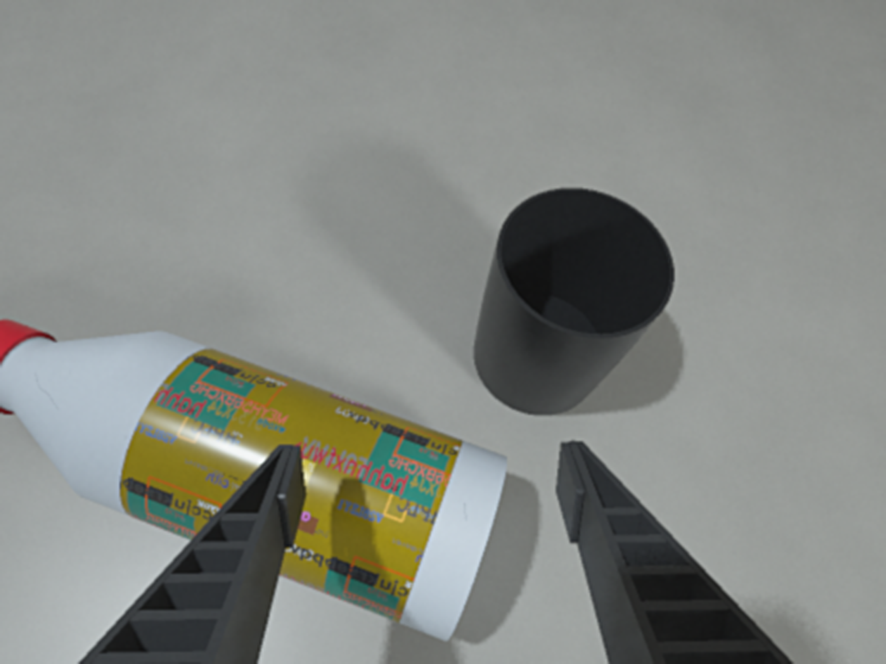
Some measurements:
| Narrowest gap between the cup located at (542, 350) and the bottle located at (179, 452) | 30 mm |
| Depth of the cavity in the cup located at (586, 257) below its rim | 65 mm |
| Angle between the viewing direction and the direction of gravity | 28 deg |
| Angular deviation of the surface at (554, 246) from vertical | 1 deg |
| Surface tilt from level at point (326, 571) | 59 deg |
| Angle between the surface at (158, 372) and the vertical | 73 deg |
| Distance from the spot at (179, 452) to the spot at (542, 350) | 113 mm |
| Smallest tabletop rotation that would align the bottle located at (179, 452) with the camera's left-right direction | 19 deg |
